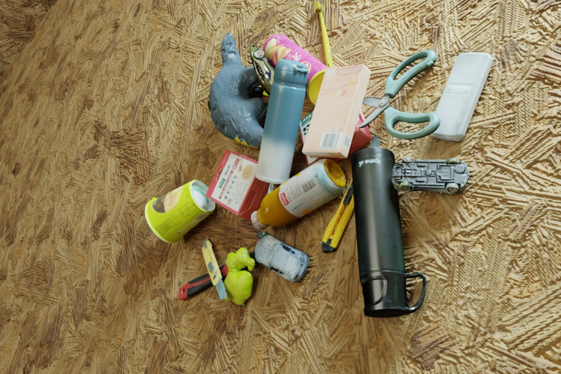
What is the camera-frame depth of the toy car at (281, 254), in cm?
88.5
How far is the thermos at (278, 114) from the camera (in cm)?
92.0
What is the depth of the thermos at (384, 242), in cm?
74.2
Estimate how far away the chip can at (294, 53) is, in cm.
100.0
